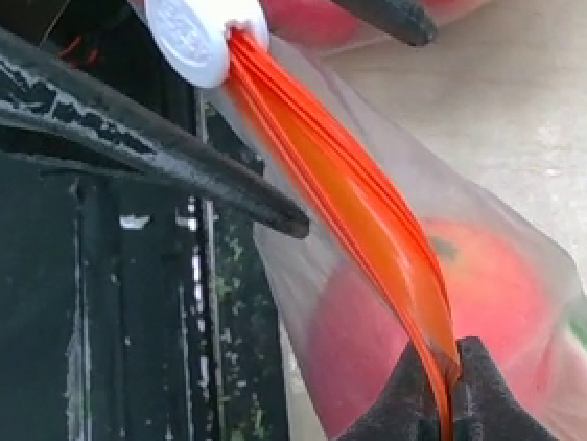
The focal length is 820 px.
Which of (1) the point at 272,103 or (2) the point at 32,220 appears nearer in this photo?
(1) the point at 272,103

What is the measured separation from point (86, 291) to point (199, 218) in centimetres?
6.5

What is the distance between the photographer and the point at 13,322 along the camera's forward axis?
0.430 m

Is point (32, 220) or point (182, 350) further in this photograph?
point (32, 220)

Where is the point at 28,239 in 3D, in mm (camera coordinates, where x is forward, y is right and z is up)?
(442, -130, -10)

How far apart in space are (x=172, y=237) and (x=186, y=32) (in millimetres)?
288

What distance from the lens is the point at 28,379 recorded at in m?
0.418

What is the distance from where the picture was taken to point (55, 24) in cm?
19.4

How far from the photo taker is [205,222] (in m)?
0.423

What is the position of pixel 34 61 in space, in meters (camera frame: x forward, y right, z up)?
(0.134, -0.038, 0.024)

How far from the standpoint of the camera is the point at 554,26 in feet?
1.284

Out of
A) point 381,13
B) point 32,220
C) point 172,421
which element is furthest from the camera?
point 32,220

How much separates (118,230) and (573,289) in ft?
0.739

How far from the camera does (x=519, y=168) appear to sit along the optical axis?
0.376 meters

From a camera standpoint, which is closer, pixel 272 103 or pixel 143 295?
pixel 272 103

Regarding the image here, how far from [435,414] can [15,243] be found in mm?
374

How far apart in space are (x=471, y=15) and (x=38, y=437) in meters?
0.291

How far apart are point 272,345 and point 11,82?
27.4cm

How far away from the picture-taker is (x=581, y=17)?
0.388 m

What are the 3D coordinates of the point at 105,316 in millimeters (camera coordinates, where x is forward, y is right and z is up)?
(418, -89, -47)

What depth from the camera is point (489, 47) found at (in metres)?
0.399

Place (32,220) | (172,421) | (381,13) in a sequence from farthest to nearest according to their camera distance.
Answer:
(32,220), (172,421), (381,13)

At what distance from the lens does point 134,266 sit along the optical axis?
0.423 meters
